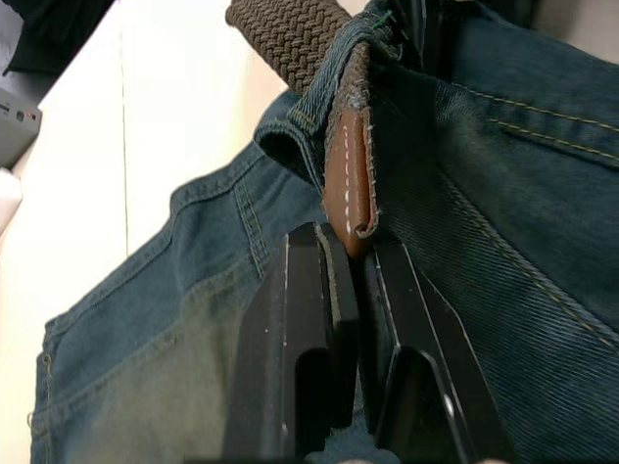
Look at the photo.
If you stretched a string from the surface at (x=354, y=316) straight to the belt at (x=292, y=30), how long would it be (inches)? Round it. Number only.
5

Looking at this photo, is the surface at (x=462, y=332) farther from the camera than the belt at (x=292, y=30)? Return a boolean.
False

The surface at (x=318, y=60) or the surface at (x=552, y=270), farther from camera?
surface at (x=318, y=60)

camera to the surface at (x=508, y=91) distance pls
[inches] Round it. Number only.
6

